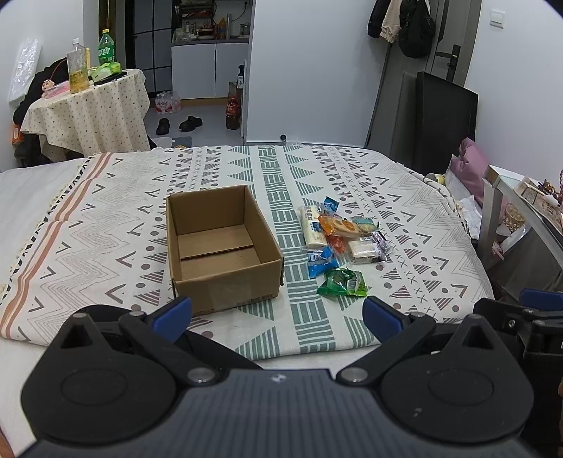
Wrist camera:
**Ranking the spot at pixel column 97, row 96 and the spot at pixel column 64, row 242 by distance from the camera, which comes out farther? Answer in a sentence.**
My answer is the spot at pixel column 97, row 96.

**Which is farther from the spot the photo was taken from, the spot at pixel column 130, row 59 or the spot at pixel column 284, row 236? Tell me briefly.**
Probably the spot at pixel column 130, row 59.

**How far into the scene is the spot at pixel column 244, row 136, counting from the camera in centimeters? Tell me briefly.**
About 184.4 cm from the camera.

